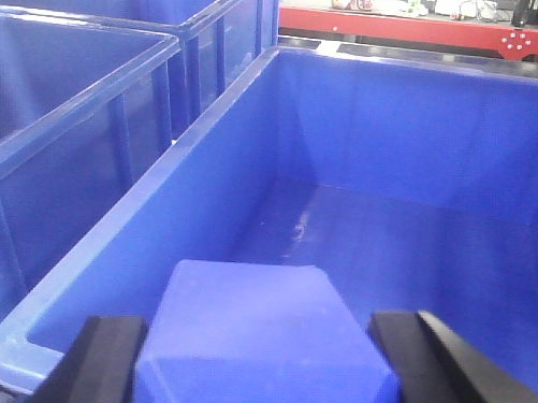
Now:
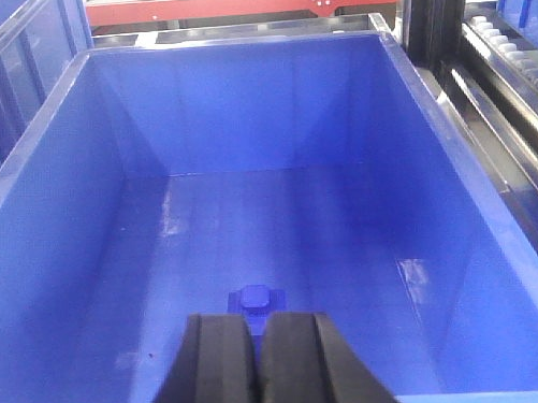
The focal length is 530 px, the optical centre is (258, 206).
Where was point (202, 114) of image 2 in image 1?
[369, 132]
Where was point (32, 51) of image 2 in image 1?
[224, 37]
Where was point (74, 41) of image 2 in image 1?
[261, 36]
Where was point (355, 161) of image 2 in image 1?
[522, 221]
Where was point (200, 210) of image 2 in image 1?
[340, 226]
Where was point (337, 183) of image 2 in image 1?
[495, 238]
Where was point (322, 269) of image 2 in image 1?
[457, 325]
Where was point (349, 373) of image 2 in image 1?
on the gripper
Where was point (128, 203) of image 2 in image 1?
[272, 200]
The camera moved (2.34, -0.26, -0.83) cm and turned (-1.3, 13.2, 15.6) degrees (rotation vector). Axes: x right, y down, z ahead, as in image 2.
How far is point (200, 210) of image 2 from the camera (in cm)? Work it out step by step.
Match in image 1: (340, 226)
Lens distortion: small
With the camera's turn undone = (340, 226) rotated by (1.3, -13.2, -15.6) degrees = (219, 208)
Shift in x = 219 - 200 = 19 px
Pixels from centre = 219 - 258 = -39 px
Depth = (focal length × move right - pixels from centre × move ahead) / shift = (530 × 2.34 - (-39) × (-0.83)) / 19 = (1240.2 - 32.37) / 19 = 1207.83 / 19 = 63.6 cm
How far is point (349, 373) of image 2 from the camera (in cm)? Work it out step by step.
Match in image 1: it moves with the camera, so can't triangulate
Depth by eye ≈ 8.9 cm
